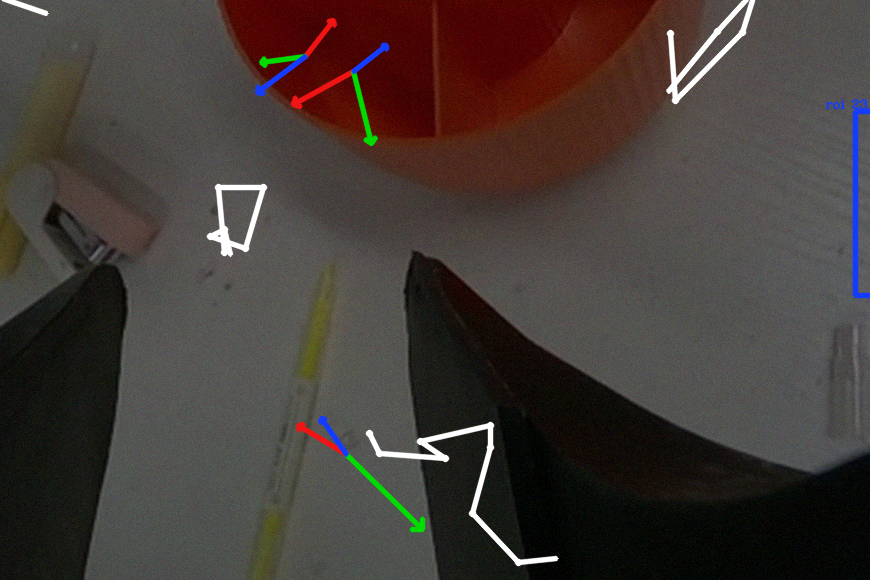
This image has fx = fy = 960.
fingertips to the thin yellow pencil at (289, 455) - 23 cm
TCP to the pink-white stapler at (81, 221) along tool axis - 15 cm
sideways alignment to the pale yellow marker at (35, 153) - 11 cm left
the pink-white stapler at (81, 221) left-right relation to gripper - left
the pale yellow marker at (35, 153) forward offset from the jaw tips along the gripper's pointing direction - 20 cm
